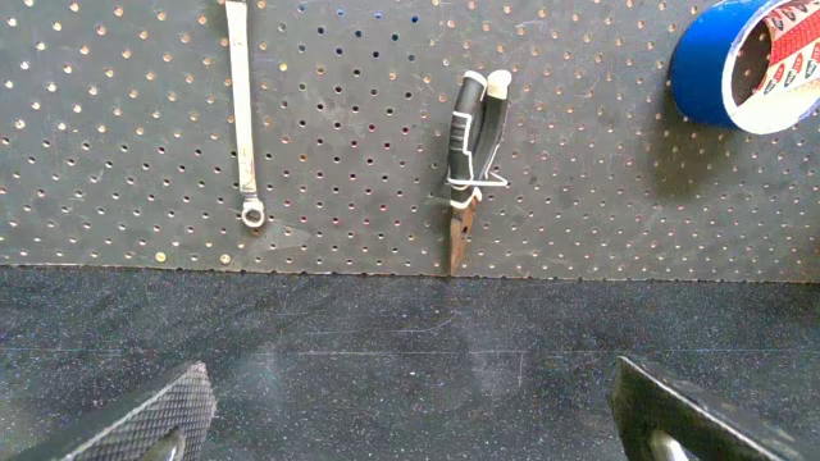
From the wrist camera, does the pliers at pixel column 473, row 142 show up left or right of the gripper?

right

